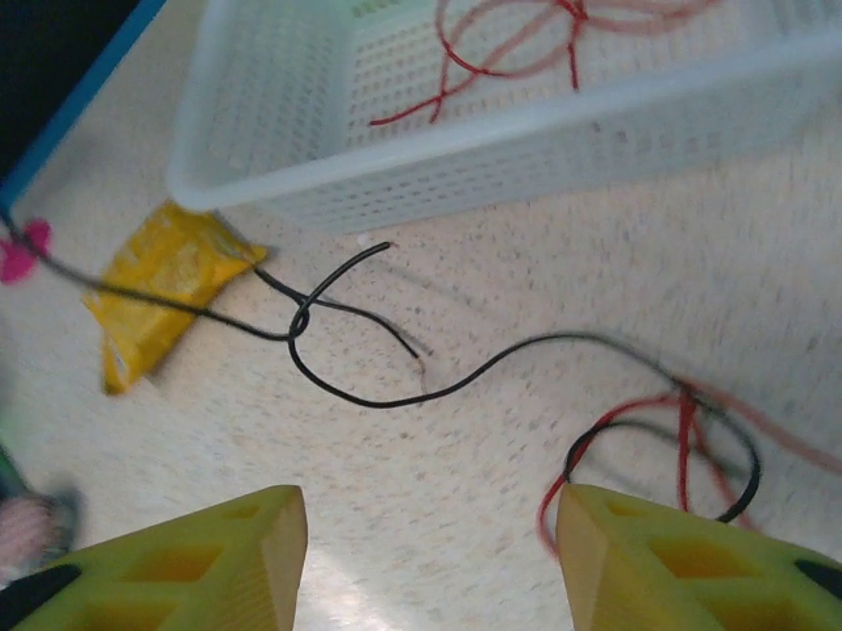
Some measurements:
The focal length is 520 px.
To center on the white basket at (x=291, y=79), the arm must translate left.
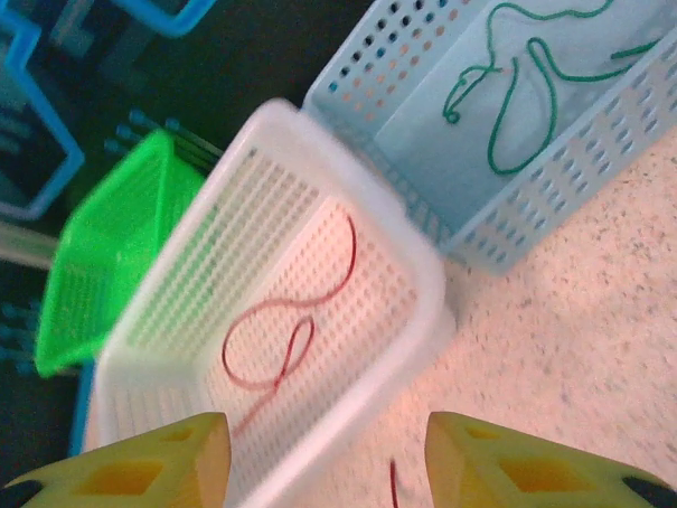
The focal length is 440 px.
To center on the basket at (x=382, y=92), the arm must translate right.
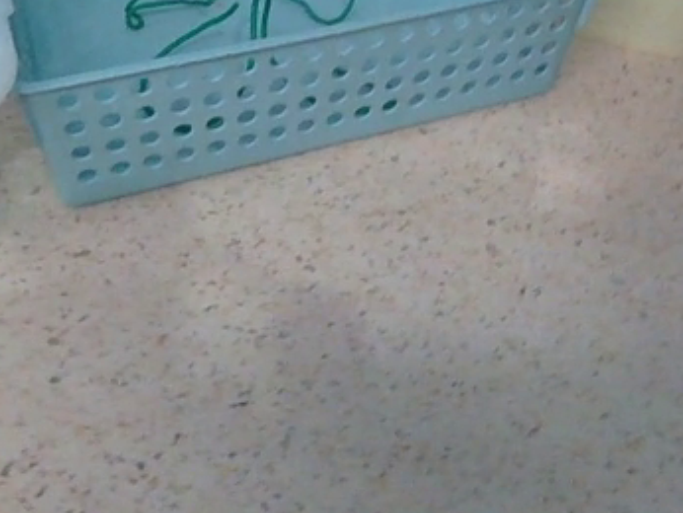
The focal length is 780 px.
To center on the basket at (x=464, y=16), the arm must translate right.
